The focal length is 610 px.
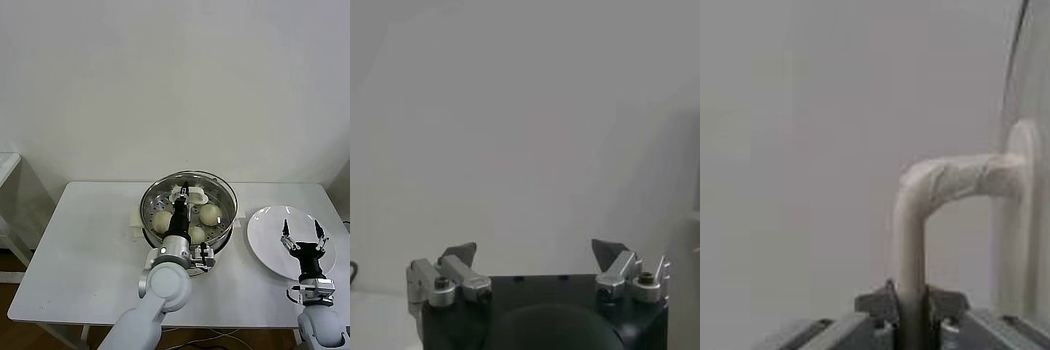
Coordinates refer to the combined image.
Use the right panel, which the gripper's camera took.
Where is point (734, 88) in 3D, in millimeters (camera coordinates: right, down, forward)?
(-121, -75, 525)

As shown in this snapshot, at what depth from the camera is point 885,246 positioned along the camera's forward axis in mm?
524

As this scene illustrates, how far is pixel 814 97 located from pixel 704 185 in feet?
0.392

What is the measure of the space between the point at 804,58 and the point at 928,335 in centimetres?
35.5

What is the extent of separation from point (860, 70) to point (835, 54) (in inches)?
1.03

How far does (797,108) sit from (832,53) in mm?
58

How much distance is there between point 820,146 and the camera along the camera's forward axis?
0.527 metres

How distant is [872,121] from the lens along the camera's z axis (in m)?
0.529

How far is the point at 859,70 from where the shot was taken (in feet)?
1.741

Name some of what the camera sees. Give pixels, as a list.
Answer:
- handle [941, 185]

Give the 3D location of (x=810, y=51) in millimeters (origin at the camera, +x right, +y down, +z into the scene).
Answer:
(-56, -108, 530)

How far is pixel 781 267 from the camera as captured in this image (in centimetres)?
52.2

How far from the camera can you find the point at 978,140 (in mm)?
530

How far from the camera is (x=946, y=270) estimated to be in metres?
0.528

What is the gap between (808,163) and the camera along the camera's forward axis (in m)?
0.526
